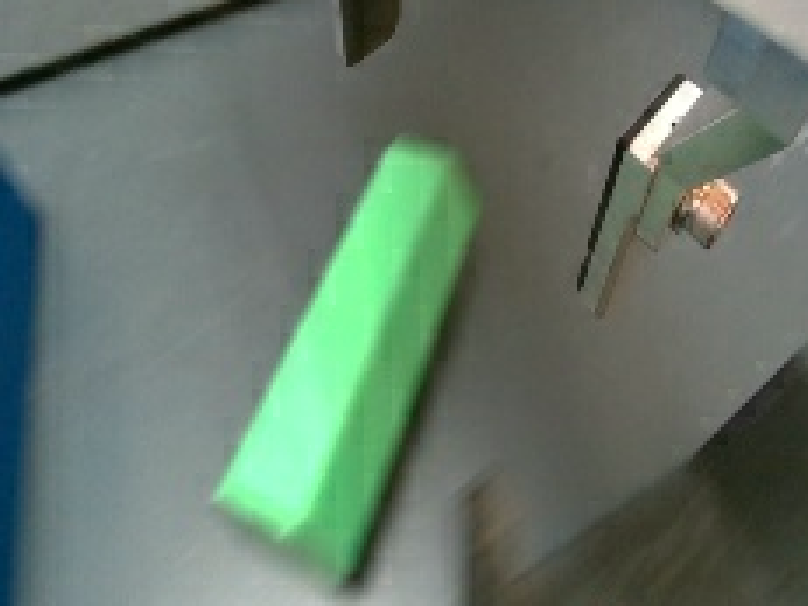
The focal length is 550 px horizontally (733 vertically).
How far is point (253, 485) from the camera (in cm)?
13.4
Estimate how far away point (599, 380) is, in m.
0.184
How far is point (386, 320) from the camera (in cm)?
15.7
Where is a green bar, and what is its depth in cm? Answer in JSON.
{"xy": [313, 467], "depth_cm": 13.5}
